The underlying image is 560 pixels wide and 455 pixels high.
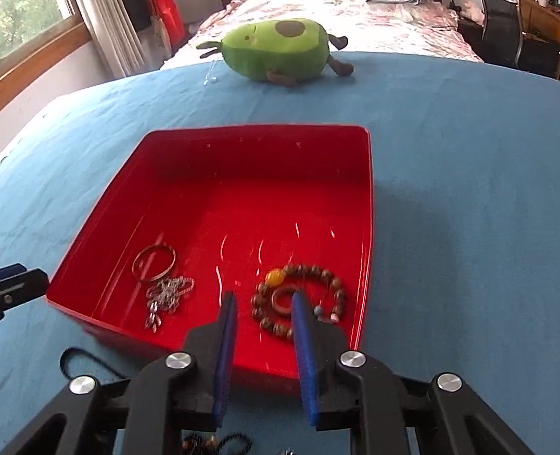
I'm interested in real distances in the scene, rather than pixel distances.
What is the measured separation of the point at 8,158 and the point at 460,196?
90.6cm

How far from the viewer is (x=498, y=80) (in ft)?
1.476

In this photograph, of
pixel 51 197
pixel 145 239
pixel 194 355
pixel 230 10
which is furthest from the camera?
pixel 230 10

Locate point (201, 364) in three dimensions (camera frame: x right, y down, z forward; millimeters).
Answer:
(-22, 38, 82)

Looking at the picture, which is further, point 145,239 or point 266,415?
point 145,239

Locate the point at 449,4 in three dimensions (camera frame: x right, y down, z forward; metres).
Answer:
(1.431, -1.801, 1.874)

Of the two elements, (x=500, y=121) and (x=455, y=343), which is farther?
(x=500, y=121)

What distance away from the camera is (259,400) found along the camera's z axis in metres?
0.213

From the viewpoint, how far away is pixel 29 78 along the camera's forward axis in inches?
45.43

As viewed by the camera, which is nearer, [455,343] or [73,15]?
[455,343]

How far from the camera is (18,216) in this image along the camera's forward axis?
400 mm

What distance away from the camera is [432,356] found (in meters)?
0.213

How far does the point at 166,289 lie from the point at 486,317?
11.19 inches

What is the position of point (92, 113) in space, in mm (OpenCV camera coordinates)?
(-413, -253, 588)

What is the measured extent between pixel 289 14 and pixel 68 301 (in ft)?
7.067

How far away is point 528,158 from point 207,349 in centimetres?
43.8

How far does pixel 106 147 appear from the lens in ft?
1.551

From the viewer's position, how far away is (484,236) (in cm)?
26.7

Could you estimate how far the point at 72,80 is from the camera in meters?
1.446

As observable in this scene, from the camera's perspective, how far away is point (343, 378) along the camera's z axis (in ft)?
0.242

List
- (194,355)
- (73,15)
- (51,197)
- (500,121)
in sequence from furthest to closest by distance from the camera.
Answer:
(73,15) → (51,197) → (500,121) → (194,355)

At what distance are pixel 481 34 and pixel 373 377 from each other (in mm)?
2571

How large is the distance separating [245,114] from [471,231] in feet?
1.128
